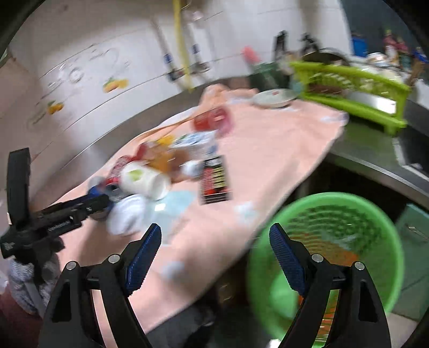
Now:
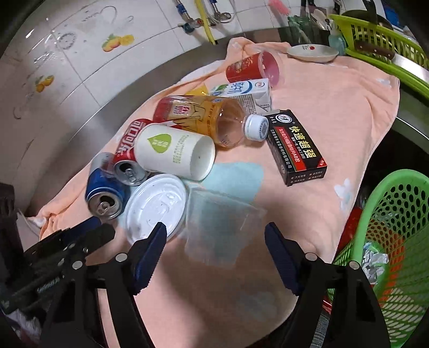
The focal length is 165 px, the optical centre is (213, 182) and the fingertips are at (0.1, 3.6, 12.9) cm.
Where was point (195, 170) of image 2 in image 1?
[154, 194]
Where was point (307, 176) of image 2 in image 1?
[215, 198]
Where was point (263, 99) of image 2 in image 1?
[206, 148]
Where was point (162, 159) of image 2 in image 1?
[135, 185]
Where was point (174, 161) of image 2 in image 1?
[142, 187]
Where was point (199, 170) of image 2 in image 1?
[157, 194]
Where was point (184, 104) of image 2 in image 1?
[154, 150]
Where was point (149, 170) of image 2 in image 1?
[127, 192]
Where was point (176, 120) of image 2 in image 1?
[148, 160]
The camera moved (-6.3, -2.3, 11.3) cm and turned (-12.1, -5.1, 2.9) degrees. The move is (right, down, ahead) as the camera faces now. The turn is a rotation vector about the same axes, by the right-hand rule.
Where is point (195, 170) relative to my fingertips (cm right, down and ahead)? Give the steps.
In image 1: (154, 194)
Lens distortion: too large to triangulate
Estimated depth ≈ 18.1 cm
Right of the camera = (x − centre x) × depth / focal length = (195 − 213) × 18.1 / 165 = -2.0 cm
Down from the camera = (y − centre y) × depth / focal length = (170 − 182) × 18.1 / 165 = -1.3 cm
From the fingertips = (right, down, depth) − fingertips = (-2.0, -1.3, 18.1) − (0.1, 3.6, 12.9) = (-2.1, -4.9, 5.2) cm
Between the fingers? no
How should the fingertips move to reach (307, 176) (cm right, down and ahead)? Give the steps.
In image 1: (215, 198)
Lens distortion: too large to triangulate
Estimated depth ≈ 14.0 cm
Right of the camera ≈ 9.0 cm
Down from the camera ≈ -0.6 cm
From the fingertips = (right, down, depth) − fingertips = (9.0, -0.6, 14.0) − (0.1, 3.6, 12.9) = (8.9, -4.2, 1.1) cm
Between the fingers? no
